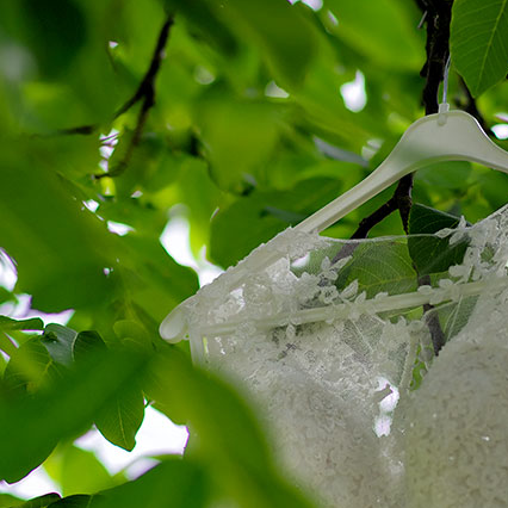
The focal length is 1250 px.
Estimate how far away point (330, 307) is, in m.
0.969
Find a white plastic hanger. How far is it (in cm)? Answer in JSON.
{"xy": [483, 152], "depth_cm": 87.9}
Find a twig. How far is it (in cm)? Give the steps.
Location: (137, 97)
Endpoints: (104, 177), (172, 16)
Apparent size = √((172 − 104)² + (177 − 16)²) = 175 px
True size ≈ 15.5 cm
Depth = focal length × true size ÷ apparent size = 1250 × 15.5 ÷ 175 = 110.7 cm
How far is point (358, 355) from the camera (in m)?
0.972
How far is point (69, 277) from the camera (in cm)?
50.0
